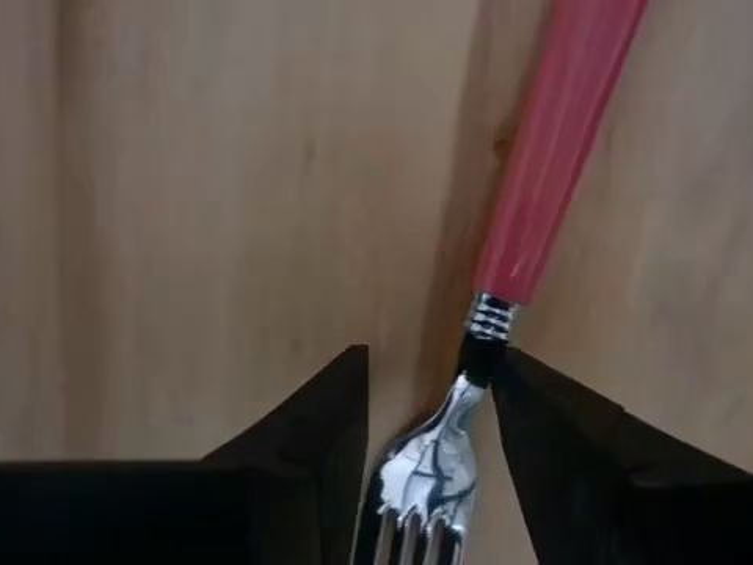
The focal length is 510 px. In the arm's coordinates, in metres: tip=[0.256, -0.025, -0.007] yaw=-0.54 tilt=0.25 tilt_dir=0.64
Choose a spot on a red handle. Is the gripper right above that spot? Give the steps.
Red handle: at (592, 25)
Going straight down, the gripper lands at: (441, 368)
Error right in the picture ≈ 0.027 m
Error up in the picture ≈ 0.070 m
Picture right, in the arm's axes = (cos(yaw), sin(yaw)) = (cos(-0.54), sin(-0.54)) = (0.858, -0.514)
Picture up, in the arm's axes = (-sin(yaw), cos(yaw)) = (0.514, 0.858)
Move = error right * picture right + error up * picture up = 0.027 * (0.858, -0.514) + 0.070 * (0.514, 0.858) = (0.059, 0.046) m
Goal = tip + move = (0.256, -0.025) + (0.059, 0.046) = (0.315, 0.021) m
Distance to move = sqrt(0.059^2 + 0.046^2) = 0.075 m
Lined up (within 0.02 m)? 0.075 >= 0.02, so no
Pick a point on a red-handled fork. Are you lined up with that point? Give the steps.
Red-handled fork: at (421, 487)
Going straight down, the gripper lands at: (441, 368)
Error right in the picture ≈ -0.005 m
Error up in the picture ≈ -0.026 m
Picture right, in the arm's axes = (cos(yaw), sin(yaw)) = (cos(-0.54), sin(-0.54)) = (0.858, -0.514)
Picture up, in the arm's axes = (-sin(yaw), cos(yaw)) = (0.514, 0.858)
Move = error right * picture right + error up * picture up = -0.005 * (0.858, -0.514) + (-0.026) * (0.514, 0.858) = (-0.018, -0.020) m
Goal = tip + move = (0.256, -0.025) + (-0.018, -0.020) = (0.238, -0.045) m
Distance to move = sqrt((-0.018)^2 + (-0.020)^2) = 0.027 m
Lined up (within 0.02 m)? 0.027 >= 0.02, so no
